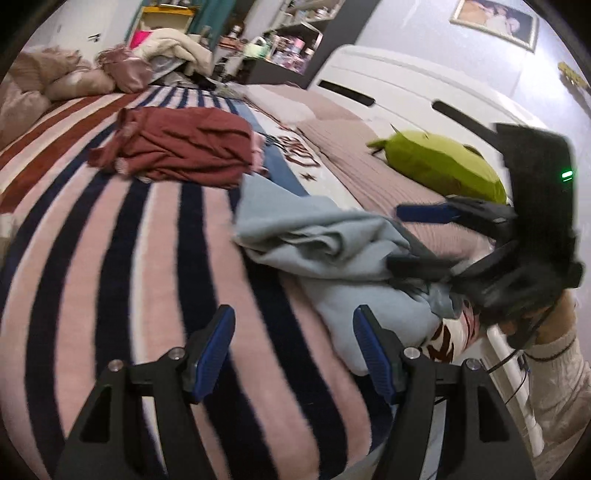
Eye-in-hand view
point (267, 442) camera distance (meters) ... 0.108
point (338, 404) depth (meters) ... 0.147
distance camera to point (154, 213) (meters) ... 0.216
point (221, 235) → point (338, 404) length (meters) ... 0.198
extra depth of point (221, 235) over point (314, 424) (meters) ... 0.106
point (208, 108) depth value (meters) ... 0.321
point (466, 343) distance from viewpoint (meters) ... 0.292
